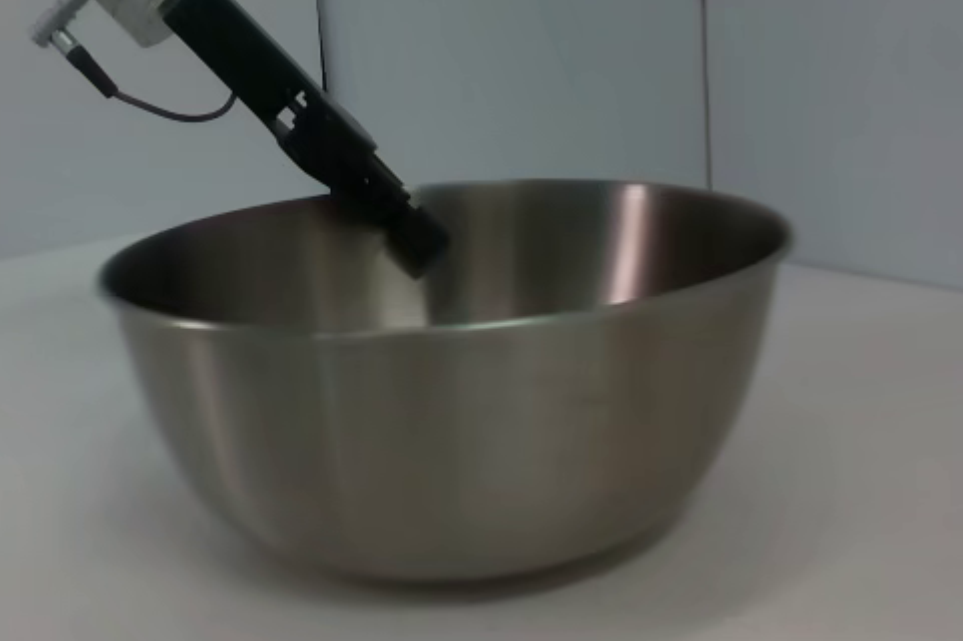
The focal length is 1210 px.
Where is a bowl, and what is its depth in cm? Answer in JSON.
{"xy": [503, 415], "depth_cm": 30.2}
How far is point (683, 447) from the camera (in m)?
0.332
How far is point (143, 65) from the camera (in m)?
0.913
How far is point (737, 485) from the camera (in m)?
0.404
